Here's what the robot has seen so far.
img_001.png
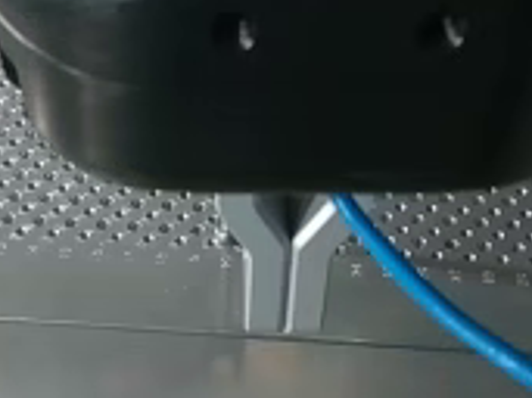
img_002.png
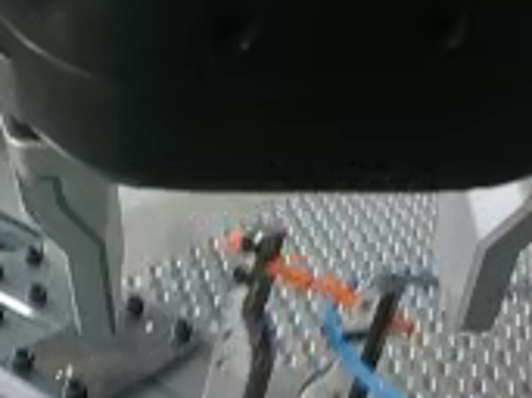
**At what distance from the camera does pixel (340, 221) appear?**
65.0 cm

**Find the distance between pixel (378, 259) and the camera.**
60.4 cm

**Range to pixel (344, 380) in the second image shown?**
17.8 cm

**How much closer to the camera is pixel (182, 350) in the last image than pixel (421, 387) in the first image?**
7.5 cm

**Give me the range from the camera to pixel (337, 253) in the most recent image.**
60.1 cm

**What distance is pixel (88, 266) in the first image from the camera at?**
56.7 cm

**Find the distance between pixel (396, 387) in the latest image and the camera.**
46.8 cm

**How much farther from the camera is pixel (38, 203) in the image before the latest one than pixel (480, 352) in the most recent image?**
8.3 cm

